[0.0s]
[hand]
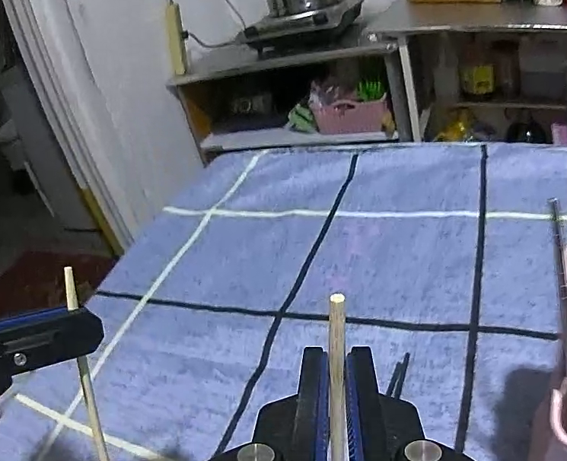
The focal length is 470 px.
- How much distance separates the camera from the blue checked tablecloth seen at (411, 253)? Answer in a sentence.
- From the viewpoint of this photo, the blue checked tablecloth seen at (411, 253) is 1.4 feet away.
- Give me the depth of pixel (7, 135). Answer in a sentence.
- The z-distance from the camera to pixel (7, 135) is 7.4 feet.
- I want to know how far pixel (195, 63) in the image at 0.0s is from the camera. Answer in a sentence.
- From the lens, pixel (195, 63) in the image at 0.0s is about 4.9 feet away.
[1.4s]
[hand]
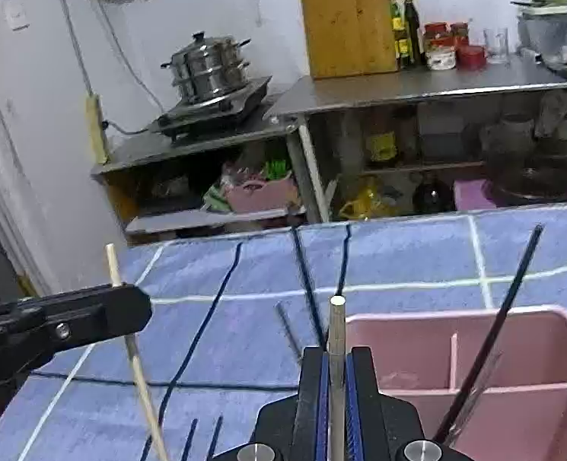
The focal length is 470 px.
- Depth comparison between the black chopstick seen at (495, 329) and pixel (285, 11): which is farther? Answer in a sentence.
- As for the black chopstick seen at (495, 329) and pixel (285, 11), the farther away is pixel (285, 11).
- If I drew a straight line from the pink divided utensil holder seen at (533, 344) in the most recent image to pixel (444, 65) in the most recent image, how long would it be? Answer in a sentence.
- Pixel (444, 65) in the most recent image lies at a distance from the pink divided utensil holder seen at (533, 344) in the most recent image of about 4.4 feet.
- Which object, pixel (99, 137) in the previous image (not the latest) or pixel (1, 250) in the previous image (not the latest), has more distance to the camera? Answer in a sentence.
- Between pixel (99, 137) in the previous image (not the latest) and pixel (1, 250) in the previous image (not the latest), the greater distance from the camera belongs to pixel (1, 250) in the previous image (not the latest).
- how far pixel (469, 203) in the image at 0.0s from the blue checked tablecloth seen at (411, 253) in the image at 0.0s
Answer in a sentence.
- The 3D distance between pixel (469, 203) in the image at 0.0s and the blue checked tablecloth seen at (411, 253) in the image at 0.0s comes to 0.3 feet.
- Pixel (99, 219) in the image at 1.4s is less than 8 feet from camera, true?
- yes
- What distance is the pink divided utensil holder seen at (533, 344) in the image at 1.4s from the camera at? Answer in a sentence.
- From the lens, the pink divided utensil holder seen at (533, 344) in the image at 1.4s is about 0.8 feet away.
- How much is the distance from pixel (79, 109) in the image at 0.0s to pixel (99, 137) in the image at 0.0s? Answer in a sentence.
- Pixel (79, 109) in the image at 0.0s and pixel (99, 137) in the image at 0.0s are 0.3 feet apart.
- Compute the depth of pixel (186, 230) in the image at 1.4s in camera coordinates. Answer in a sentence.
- Pixel (186, 230) in the image at 1.4s is at a depth of 5.6 feet.
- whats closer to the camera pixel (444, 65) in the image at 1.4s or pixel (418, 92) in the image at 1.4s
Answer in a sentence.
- Of the two, pixel (444, 65) in the image at 1.4s and pixel (418, 92) in the image at 1.4s, the one nearest the camera is pixel (418, 92) in the image at 1.4s.
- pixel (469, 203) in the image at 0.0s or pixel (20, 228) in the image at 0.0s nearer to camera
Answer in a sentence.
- When pixel (469, 203) in the image at 0.0s and pixel (20, 228) in the image at 0.0s are compared by distance to the camera, the closer is pixel (469, 203) in the image at 0.0s.
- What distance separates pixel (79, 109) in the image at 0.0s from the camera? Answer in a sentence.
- Pixel (79, 109) in the image at 0.0s sits 4.0 feet from the camera.
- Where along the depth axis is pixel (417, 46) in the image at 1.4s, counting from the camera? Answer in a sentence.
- The camera sees pixel (417, 46) in the image at 1.4s at a depth of 4.8 feet.
